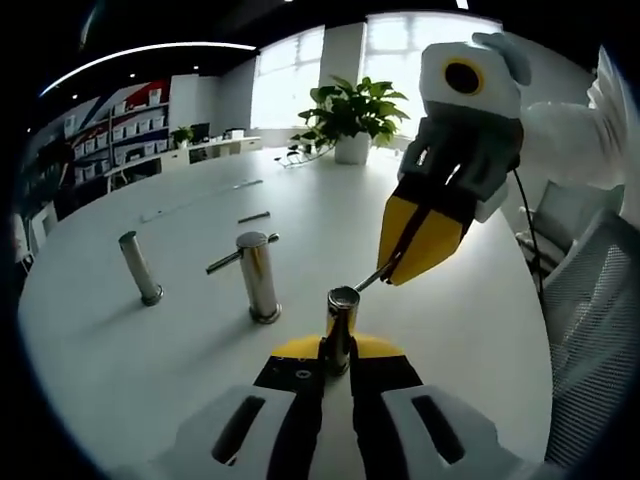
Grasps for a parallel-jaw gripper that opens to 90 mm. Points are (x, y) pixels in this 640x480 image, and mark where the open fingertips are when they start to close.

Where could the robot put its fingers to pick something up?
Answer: [[225, 278], [298, 277]]

